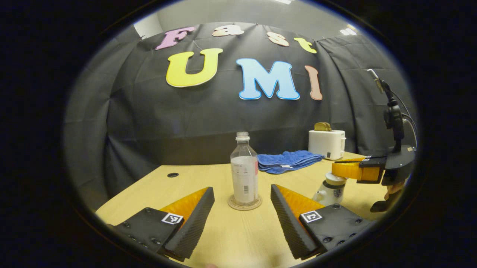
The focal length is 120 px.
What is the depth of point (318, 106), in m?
0.695
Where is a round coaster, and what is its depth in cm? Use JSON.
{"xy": [237, 207], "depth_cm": 26.0}
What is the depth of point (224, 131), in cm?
60.2
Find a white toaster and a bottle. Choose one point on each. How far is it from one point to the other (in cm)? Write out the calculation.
White toaster: at (325, 140), depth ≈ 53.5 cm
Bottle: at (244, 161), depth ≈ 25.0 cm
Offset in the image plane ≈ 47.9 cm
Depth offset = 53.5 − 25.0 = 28.5 cm
Total distance = √(offset in the image plane² + depth offset²) = √(47.9² + 28.5²) = 55.7 cm
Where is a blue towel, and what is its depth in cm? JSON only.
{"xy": [275, 164], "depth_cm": 50.1}
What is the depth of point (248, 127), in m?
0.620
